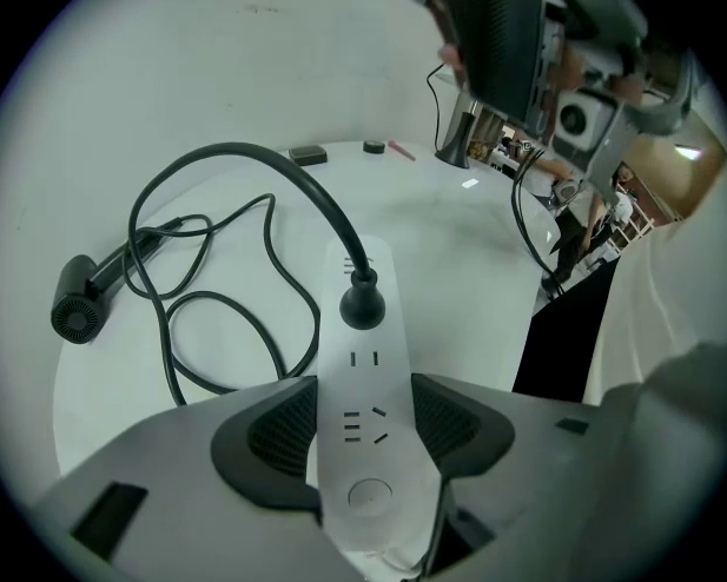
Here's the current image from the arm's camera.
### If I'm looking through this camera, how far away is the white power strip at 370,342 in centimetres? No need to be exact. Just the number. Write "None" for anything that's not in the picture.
10

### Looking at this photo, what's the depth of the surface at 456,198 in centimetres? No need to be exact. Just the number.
25

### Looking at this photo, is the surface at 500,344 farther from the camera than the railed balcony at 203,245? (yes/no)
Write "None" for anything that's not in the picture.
None

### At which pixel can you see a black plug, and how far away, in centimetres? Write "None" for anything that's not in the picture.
359,305, 10 cm

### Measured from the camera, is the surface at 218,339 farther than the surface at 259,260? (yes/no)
No.

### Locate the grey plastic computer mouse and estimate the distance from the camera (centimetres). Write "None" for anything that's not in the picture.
None

